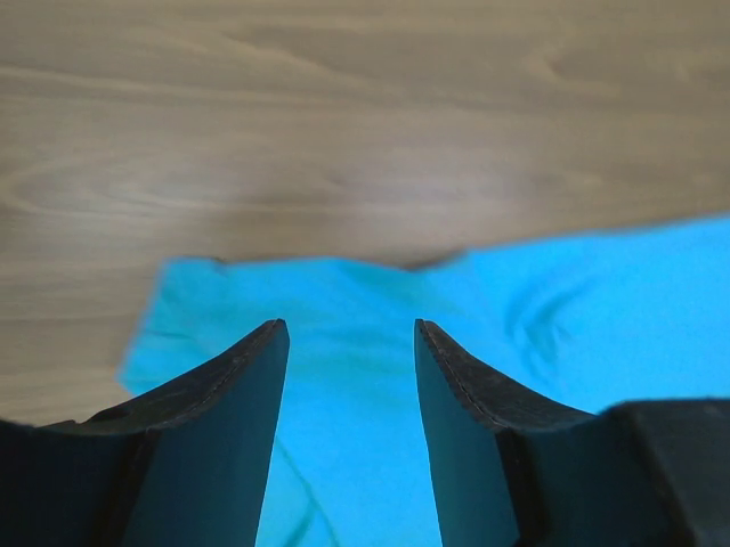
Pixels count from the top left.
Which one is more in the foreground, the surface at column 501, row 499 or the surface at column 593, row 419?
the surface at column 593, row 419
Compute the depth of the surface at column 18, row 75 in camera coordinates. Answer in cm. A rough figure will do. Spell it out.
twenty-one centimetres
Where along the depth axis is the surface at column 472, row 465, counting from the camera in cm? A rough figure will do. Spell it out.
seven centimetres
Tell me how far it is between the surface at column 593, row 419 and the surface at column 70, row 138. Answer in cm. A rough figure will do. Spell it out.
twenty-five centimetres
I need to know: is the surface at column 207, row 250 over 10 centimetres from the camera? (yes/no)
yes
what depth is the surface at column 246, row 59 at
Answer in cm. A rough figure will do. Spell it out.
twenty-three centimetres
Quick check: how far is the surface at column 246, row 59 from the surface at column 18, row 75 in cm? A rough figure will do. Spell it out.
eleven centimetres
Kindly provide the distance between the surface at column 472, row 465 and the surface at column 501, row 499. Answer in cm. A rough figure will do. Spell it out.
one centimetre
